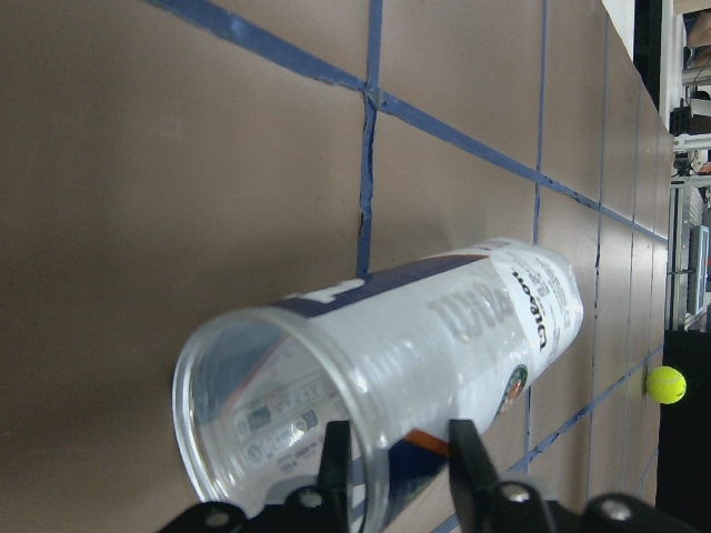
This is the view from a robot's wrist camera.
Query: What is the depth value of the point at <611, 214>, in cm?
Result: 66.7 cm
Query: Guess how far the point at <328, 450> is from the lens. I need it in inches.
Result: 5.4 in
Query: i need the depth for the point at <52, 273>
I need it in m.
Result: 0.132 m
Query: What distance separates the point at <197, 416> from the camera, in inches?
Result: 6.5 in
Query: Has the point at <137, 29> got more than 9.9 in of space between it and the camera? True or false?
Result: false
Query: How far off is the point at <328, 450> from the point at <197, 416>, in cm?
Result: 5.2 cm
